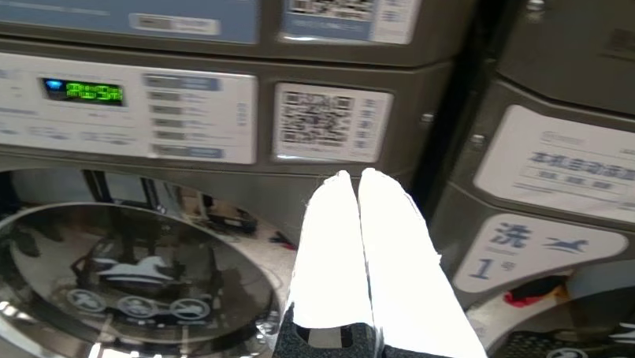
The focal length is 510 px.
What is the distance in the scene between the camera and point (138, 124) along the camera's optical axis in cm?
47.4

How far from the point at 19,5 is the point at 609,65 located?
453mm

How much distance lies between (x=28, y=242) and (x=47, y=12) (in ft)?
1.183

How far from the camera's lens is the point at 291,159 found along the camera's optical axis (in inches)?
20.16

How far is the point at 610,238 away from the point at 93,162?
0.537 m

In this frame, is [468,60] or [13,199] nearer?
[468,60]

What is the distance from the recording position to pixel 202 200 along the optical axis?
56.4cm

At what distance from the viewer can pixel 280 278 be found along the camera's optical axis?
67.1cm

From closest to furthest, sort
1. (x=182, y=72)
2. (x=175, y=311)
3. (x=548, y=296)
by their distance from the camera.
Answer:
(x=182, y=72) → (x=548, y=296) → (x=175, y=311)

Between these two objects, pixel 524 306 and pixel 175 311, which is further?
pixel 175 311

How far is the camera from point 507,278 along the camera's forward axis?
0.604 m

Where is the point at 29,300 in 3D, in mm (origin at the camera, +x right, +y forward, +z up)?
(-424, 740, -178)

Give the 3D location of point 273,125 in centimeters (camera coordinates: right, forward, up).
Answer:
(-4.1, 48.1, 4.9)

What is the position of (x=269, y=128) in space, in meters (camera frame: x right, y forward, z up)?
(-0.045, 0.482, 0.047)

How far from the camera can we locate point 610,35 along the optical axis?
0.384 meters

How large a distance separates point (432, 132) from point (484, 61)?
0.119 meters

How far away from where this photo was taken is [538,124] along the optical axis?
450mm

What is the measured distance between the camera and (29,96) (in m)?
0.454

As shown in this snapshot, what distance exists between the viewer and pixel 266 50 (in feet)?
1.381

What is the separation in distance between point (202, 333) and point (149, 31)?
1.754 feet

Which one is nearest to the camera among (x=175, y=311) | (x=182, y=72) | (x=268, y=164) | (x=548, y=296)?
(x=182, y=72)

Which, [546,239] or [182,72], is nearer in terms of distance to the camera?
[182,72]

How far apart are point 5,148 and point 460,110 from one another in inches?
17.64
